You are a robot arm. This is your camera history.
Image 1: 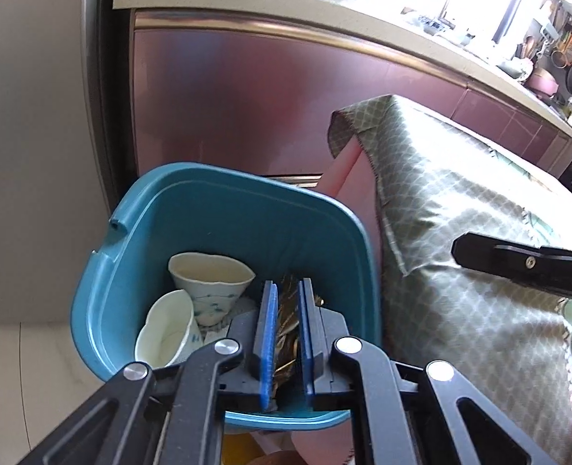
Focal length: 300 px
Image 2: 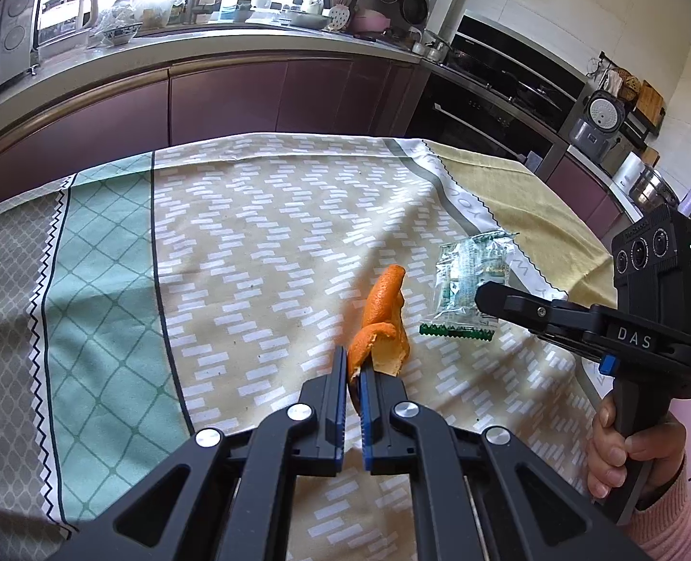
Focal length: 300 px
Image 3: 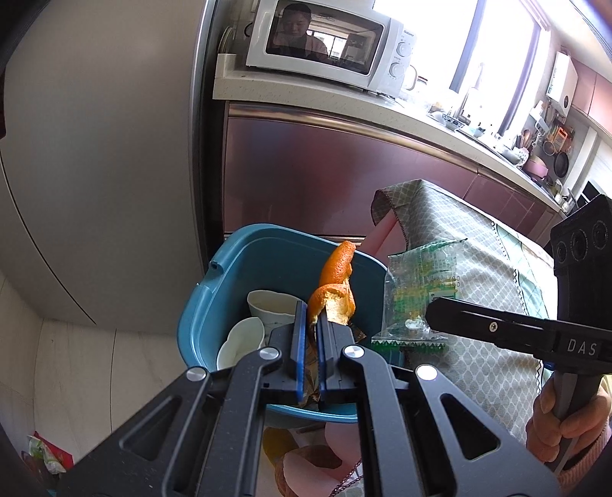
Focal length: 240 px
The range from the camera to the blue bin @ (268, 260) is 288 mm.
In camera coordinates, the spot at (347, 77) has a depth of 494 mm.
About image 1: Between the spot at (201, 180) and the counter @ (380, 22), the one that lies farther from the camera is the counter @ (380, 22).
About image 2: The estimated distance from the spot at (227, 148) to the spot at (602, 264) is 568 mm.
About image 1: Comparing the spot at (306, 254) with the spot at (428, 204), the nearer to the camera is the spot at (428, 204).
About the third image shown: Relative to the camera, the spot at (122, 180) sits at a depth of 293 mm.
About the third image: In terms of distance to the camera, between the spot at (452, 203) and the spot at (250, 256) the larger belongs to the spot at (452, 203).
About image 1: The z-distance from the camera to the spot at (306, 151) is 585 mm.
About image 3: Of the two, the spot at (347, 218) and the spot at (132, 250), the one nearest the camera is the spot at (132, 250).
